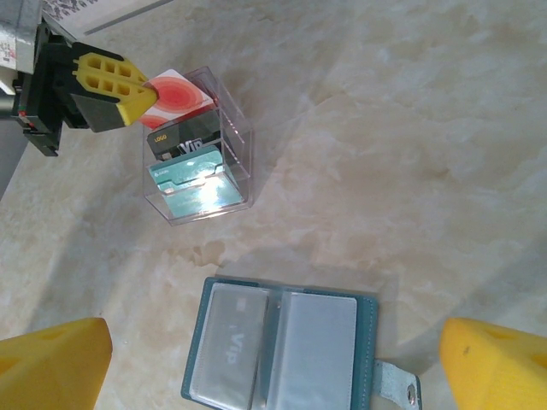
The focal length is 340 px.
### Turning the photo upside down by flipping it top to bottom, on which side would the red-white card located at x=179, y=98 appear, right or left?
left

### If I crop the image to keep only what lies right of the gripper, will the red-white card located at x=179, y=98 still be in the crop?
no

